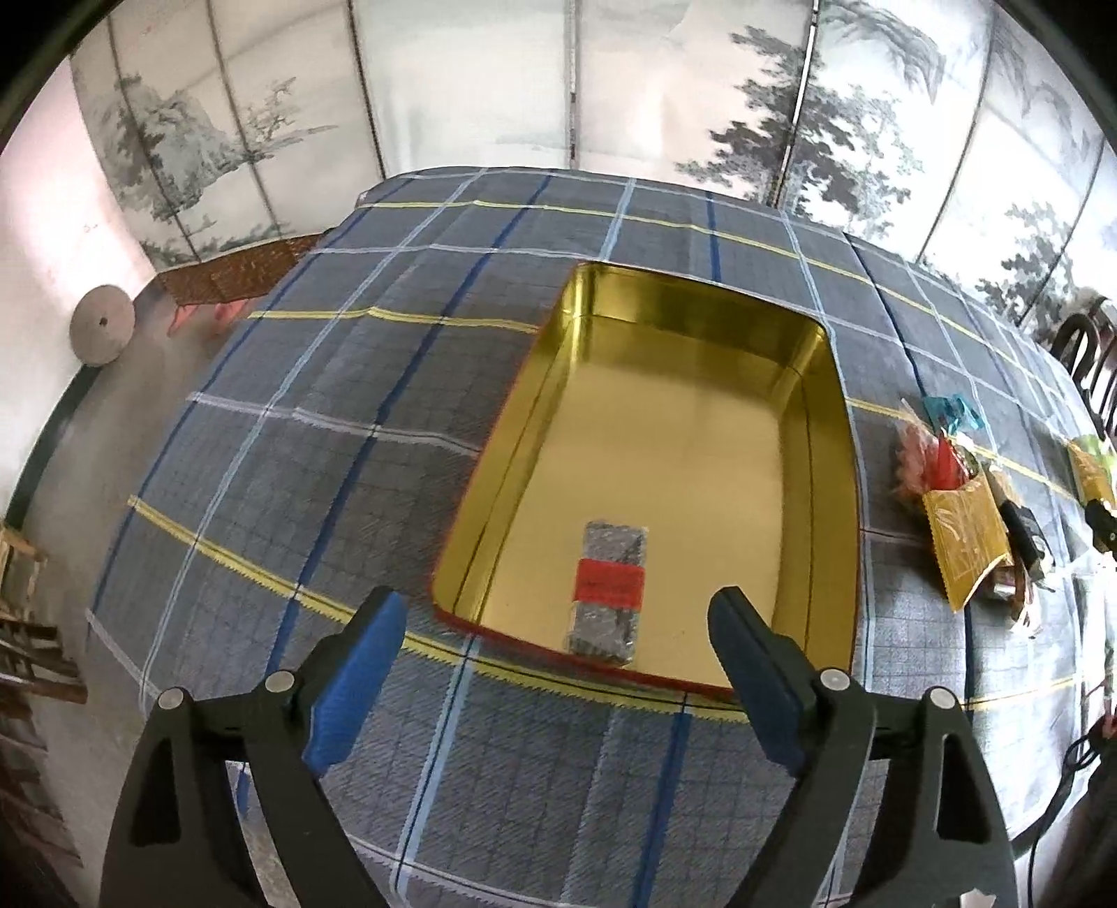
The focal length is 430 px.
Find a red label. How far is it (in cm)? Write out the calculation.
Pixel: (614, 584)
Endpoints: (575, 579), (642, 588)
Apparent span = √((642 − 575)² + (588 − 579)²) = 68 px
Actual span ≈ 2.7 cm
Distance = focal length × actual span ÷ apparent span = 430 × 2.7 ÷ 68 = 17.1 cm
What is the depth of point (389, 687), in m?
0.17
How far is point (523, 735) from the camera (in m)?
0.17
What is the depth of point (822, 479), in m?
0.21
